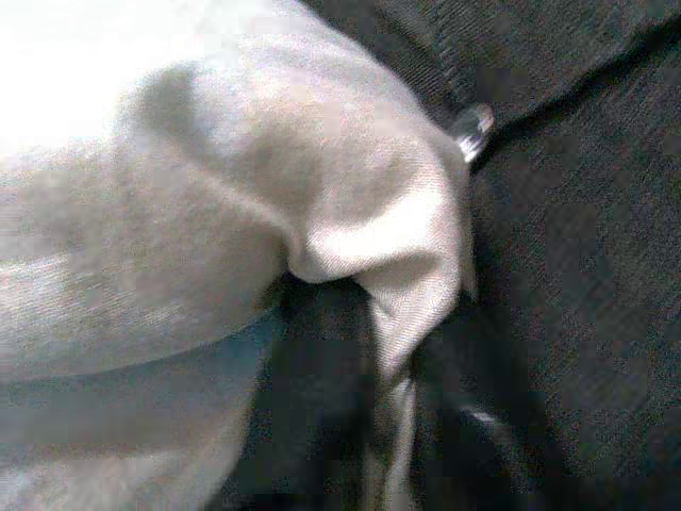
The point at (x=152, y=300) nearer to the lens than the point at (x=577, y=151)?
=> Yep
Looking at this photo, what's the depth of the point at (x=56, y=125), in m? Just the number.
=> 0.057
For this image, determine the depth of the point at (x=46, y=334). Give it in m. Just the number.
=> 0.060
What's the distance from my viewpoint to the point at (x=397, y=318), in m? Just the number.
=> 0.071
How much is the distance from the point at (x=360, y=256) to the point at (x=525, y=339), in m? Just the number.
=> 0.054
Estimate the distance between the camera and the point at (x=525, y=339). Give it in m. Just the number.
=> 0.101
